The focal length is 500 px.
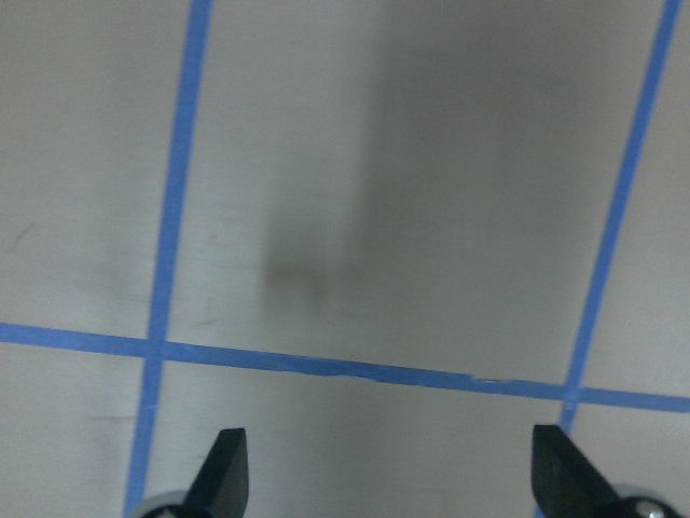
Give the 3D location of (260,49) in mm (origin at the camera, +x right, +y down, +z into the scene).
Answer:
(-43, -104, 246)

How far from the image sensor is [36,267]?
0.250 m

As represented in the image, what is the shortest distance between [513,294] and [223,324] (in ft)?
0.533

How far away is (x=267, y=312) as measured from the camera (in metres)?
0.269

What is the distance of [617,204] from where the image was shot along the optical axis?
0.284 meters

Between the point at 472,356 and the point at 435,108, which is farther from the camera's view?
the point at 472,356

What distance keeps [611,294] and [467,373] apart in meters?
0.097

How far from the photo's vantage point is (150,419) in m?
0.270

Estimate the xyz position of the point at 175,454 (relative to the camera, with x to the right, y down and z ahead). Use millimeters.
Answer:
(-95, 107, 275)

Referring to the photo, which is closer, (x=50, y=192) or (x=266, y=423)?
(x=50, y=192)

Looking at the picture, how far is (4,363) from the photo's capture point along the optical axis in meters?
0.256

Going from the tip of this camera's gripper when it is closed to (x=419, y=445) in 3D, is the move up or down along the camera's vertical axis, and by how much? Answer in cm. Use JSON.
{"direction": "down", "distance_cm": 5.0}

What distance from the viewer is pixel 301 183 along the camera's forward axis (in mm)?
260

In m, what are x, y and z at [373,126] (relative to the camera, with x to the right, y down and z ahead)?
(0.013, -0.070, 0.260)

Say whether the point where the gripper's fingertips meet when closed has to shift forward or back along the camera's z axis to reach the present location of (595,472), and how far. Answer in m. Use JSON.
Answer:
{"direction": "back", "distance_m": 0.042}

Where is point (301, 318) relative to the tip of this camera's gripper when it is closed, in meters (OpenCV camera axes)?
(-0.038, -0.026, 0.111)

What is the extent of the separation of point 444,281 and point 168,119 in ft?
0.547

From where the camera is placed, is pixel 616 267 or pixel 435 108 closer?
pixel 435 108

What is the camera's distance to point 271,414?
0.279 m

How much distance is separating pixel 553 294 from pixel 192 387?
0.209m

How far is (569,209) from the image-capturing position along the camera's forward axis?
28.1 cm

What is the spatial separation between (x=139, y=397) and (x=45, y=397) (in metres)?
0.047

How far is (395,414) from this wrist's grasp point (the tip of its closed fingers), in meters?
0.132

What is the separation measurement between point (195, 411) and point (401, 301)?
128 mm

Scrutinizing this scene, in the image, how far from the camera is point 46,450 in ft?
0.872
